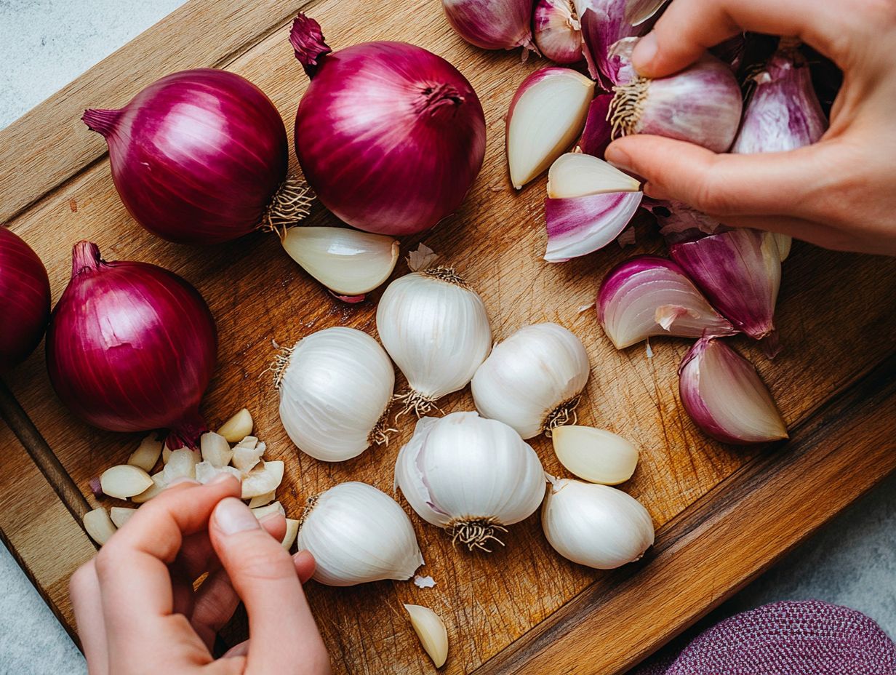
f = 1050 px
Tell me the distance from the viewpoint to the red onion at (201, 158). (Unit: cm) Reply in plain English.
Answer:
Measured from the camera, the red onion at (201, 158) is 37.8 centimeters away.
I need the width of the red onion at (201, 158). (Unit: cm) Reply in plain English.
Answer:
The width of the red onion at (201, 158) is 6.5 centimeters.
